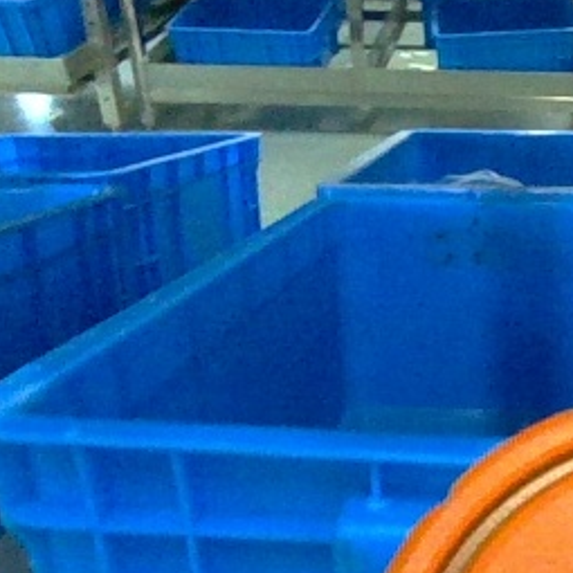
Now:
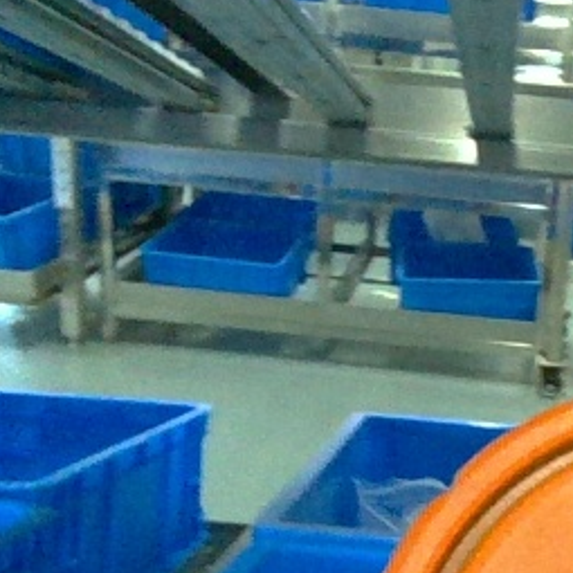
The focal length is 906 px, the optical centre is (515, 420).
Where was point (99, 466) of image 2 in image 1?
[163, 168]
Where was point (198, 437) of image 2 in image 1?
[253, 163]
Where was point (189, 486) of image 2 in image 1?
[249, 209]
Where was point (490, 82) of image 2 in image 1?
out of view
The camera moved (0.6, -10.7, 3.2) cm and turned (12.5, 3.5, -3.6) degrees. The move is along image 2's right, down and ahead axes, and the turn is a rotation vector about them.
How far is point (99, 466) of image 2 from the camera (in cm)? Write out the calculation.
Same point in image 1: (163, 168)
Lens distortion: small
Corrected for the turn = (163, 168) rotated by (-12.5, -3.5, 3.6) degrees = (123, 345)
Parallax in y = 345 - 466 = -121 px
Pixels from centre = 345 - 420 = -75 px
Depth = (focal length · move down - pixels from centre · move ahead) / parallax = (906 · (-10.7) - (-75) · 3.2) / (-121) = (-9694.2 - (-240)) / (-121) = -9454.2 / (-121) = 78.1 cm
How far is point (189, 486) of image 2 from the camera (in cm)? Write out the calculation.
Same point in image 1: (249, 209)
Lens distortion: small
Corrected for the turn = (249, 209) rotated by (-12.5, -3.5, 3.6) degrees = (204, 390)
Parallax in y = 390 - 486 = -96 px
Pixels from centre = 390 - 420 = -30 px
Depth = (focal length · move down - pixels from centre · move ahead) / parallax = (906 · (-10.7) - (-30) · 3.2) / (-96) = (-9694.2 - (-96)) / (-96) = -9598.2 / (-96) = 100.0 cm
